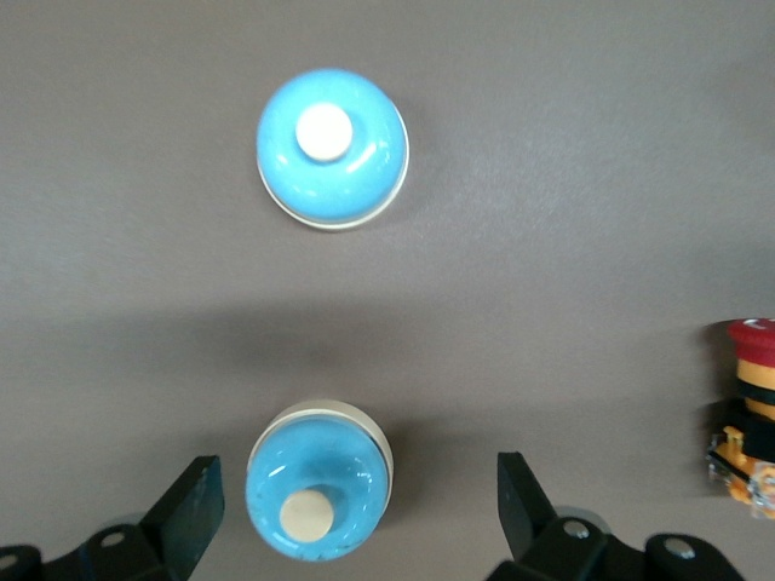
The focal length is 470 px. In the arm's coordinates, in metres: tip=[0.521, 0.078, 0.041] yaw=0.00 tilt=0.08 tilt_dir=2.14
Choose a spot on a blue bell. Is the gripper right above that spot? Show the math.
Blue bell: at (319, 481)
Spot straight below the gripper: (366, 431)
Error right in the image: about -0.017 m
Error up in the image: about -0.014 m
Image right, in the arm's axes = (cos(yaw), sin(yaw)) = (cos(0.00), sin(0.00)) = (1.000, 0.000)
Image up, in the arm's axes = (-sin(yaw), cos(yaw)) = (0.000, 1.000)
Move = error right * image right + error up * image up = -0.017 * (1.000, 0.000) + (-0.014) * (0.000, 1.000) = (-0.017, -0.014) m
Target = tip + move = (0.521, 0.078) + (-0.017, -0.014) = (0.504, 0.064) m
Length of the move = sqrt((-0.017)^2 + (-0.014)^2) = 0.022 m
Lined up (within 0.02 m)? 0.022 >= 0.02, so no
